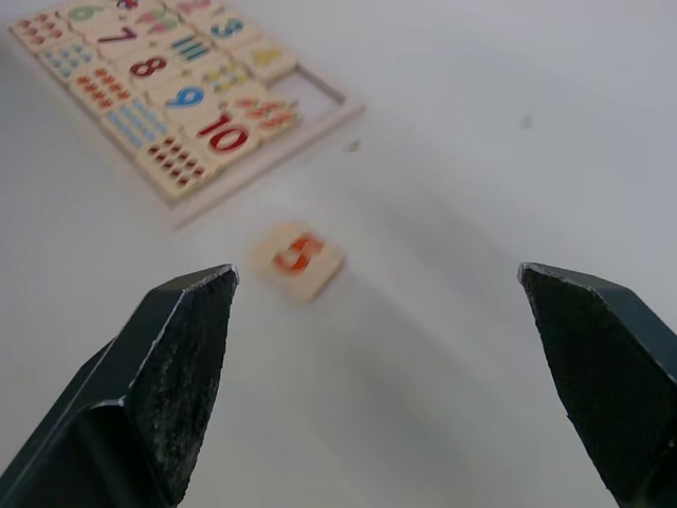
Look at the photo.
Query: Range to point (254, 247), in centimetres?
Result: 18.7
Query: Range to point (119, 170), in centimetres?
Result: 20.3
Query: Range to point (157, 344), in centimetres?
Result: 6.2
Query: Range to point (156, 230), in centimetres?
Result: 18.8
